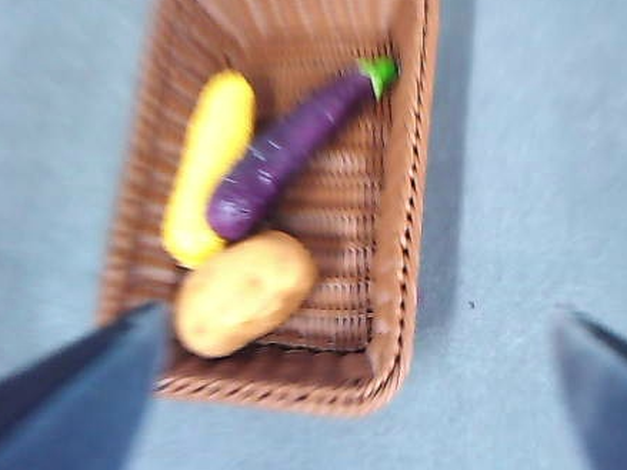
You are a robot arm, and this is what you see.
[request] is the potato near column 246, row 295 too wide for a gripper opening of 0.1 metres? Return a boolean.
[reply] false
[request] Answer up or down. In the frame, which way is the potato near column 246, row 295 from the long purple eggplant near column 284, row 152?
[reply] down
